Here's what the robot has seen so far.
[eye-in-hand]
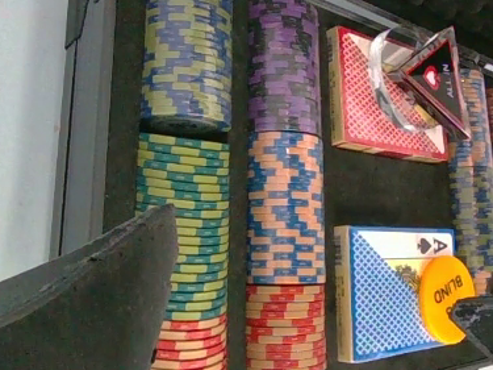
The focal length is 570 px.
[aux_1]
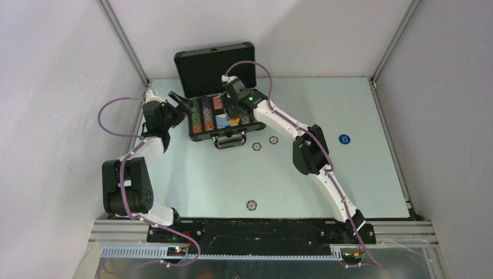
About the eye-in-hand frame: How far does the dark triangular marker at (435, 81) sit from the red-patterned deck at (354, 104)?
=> 0.061 m
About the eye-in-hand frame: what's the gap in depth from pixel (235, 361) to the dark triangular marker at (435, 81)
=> 0.074 m
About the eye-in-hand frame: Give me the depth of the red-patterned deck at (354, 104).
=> 0.292 m
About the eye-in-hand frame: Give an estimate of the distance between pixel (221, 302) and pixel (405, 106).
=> 0.160 m
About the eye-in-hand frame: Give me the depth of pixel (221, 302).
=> 0.227 m
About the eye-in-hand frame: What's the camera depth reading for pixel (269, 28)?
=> 0.264 m
